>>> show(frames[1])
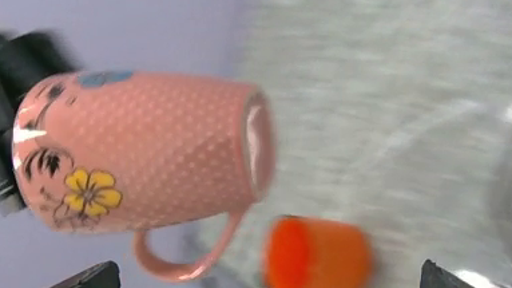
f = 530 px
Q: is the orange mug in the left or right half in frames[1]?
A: Left.
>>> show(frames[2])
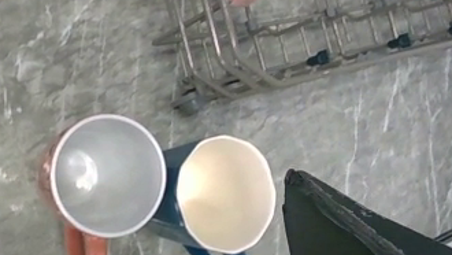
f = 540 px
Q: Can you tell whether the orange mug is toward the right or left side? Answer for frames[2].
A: Left.
